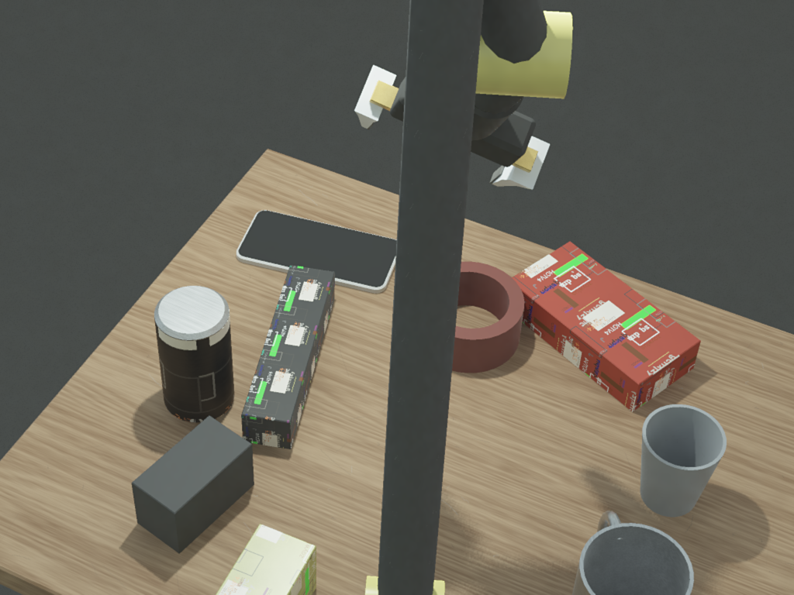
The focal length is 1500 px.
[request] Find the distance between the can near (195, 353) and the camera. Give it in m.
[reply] about 1.32 m
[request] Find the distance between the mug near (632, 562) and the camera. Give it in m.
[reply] about 1.23 m
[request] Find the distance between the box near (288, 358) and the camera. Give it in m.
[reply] about 1.40 m
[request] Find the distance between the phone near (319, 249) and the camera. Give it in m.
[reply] about 1.54 m
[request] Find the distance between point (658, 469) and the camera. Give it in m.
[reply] about 1.29 m
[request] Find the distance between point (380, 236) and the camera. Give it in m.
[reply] about 1.56 m
